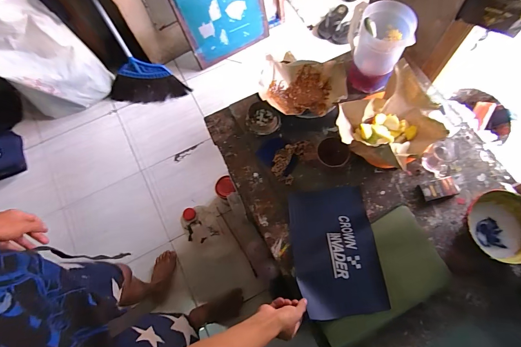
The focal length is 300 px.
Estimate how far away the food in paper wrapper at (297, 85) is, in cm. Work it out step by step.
Edge pixels: (259, 85), (347, 85)
True span: about 25.4 cm
Span in pixels = 347 - 259 = 88 px
Depth = focal length * true span / span in pixels = 300 * 25.4 / 88 = 86.6 cm
